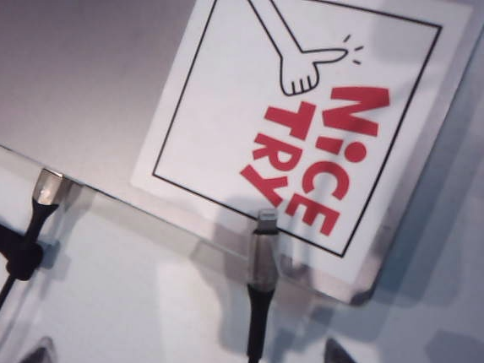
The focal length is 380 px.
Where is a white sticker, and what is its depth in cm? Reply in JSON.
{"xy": [307, 117], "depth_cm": 12.8}
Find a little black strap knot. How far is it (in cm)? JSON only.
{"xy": [14, 245], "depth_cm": 19.2}
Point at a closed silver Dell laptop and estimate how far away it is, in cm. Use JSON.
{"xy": [62, 83], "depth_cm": 16.7}
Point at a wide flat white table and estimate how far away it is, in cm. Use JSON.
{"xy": [146, 338], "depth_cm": 16.6}
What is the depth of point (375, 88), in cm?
12.1
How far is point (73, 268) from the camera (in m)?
0.183
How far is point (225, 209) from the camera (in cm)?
13.6
